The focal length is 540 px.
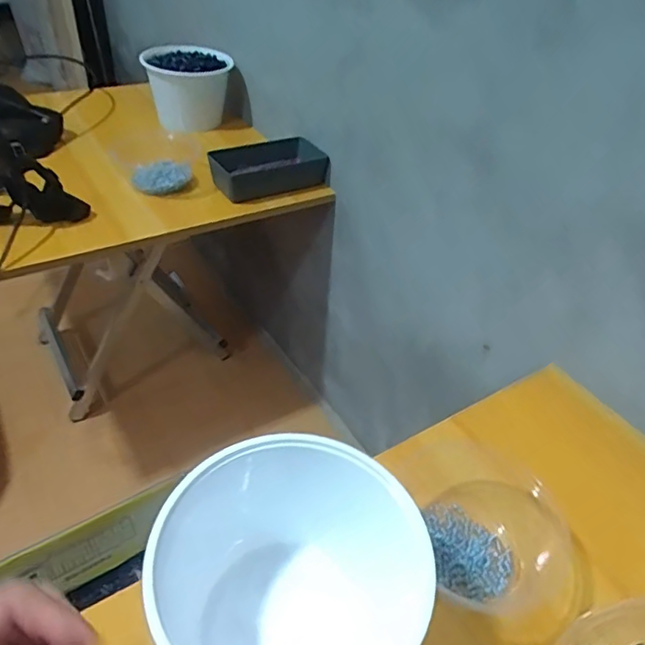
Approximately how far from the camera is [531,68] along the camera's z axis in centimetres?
55.5

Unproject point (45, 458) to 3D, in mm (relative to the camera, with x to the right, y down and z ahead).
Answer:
(-554, 271, 1080)

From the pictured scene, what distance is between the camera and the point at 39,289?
1.251m

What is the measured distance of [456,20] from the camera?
605mm

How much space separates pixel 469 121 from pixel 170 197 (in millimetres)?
474

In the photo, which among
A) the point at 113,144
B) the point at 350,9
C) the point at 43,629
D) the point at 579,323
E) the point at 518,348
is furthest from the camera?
the point at 113,144

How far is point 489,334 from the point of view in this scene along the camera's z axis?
0.708m

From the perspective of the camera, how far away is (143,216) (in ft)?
2.997

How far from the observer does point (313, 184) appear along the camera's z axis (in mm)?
917

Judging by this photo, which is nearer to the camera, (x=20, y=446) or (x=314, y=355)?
(x=20, y=446)

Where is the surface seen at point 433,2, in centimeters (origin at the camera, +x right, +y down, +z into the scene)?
(12.6, -36.5, 61.7)

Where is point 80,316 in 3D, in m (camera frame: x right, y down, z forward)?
(-0.607, -0.014, 1.355)

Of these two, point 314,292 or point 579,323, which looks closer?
point 579,323

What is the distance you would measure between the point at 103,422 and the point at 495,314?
842 mm

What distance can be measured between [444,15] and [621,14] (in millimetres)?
202

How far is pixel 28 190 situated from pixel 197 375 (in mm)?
643

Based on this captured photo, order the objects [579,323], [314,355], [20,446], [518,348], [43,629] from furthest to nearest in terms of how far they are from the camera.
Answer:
[314,355]
[20,446]
[518,348]
[579,323]
[43,629]

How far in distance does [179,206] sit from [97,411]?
0.519 meters

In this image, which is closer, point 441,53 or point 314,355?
point 441,53

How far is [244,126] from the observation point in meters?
1.101

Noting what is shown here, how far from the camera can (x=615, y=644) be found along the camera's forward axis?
1.174ft

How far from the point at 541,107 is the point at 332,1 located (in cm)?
43.6

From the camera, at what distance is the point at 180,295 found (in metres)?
1.356
